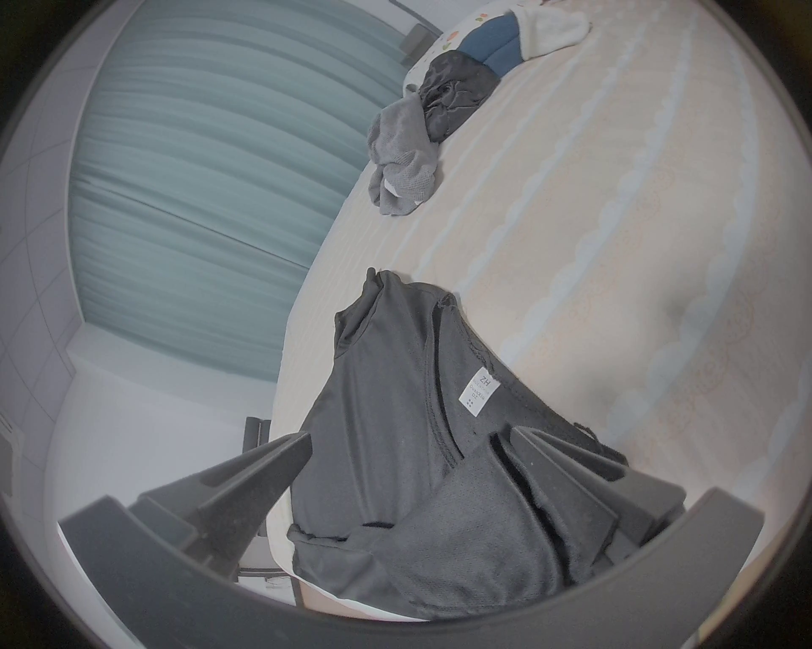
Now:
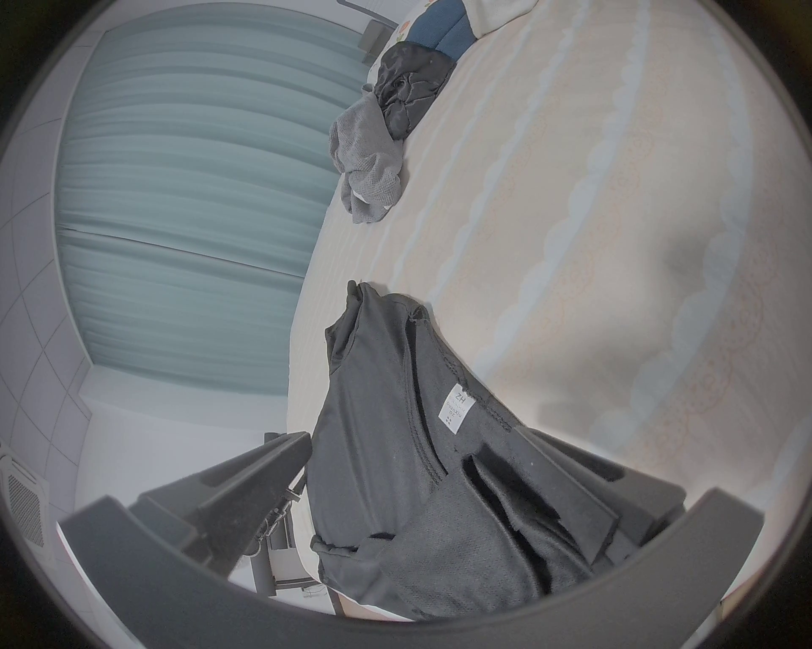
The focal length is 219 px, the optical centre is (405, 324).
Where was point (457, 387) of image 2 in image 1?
[482, 370]
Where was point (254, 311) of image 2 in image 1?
[255, 292]
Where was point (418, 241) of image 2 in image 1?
[449, 236]
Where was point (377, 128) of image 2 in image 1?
[417, 127]
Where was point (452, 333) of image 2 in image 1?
[480, 321]
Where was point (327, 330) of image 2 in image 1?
[338, 314]
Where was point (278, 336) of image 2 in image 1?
[274, 321]
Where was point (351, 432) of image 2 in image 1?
[353, 417]
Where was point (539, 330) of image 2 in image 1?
[566, 320]
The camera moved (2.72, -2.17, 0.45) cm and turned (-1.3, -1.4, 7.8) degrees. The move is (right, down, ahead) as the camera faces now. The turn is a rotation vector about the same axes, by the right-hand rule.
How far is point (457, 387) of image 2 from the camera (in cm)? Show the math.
Same point in image 1: (482, 370)
Lens distortion: small
Corrected for the turn = (482, 370) rotated by (1.3, 1.4, -7.8) degrees = (493, 354)
Disparity in x = 493 - 457 = 36 px
Pixels from centre = 493 - 405 = 88 px
Depth = (focal length × move right - pixels from centre × move ahead) / disparity = (219 × 2.72 - 88 × 0.45) / 36 = (595.68 - 39.6) / 36 = 556.08 / 36 = 15.4 cm
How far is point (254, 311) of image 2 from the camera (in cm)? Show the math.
Same point in image 1: (255, 292)
Lens distortion: too large to triangulate
Depth ≈ 154.0 cm
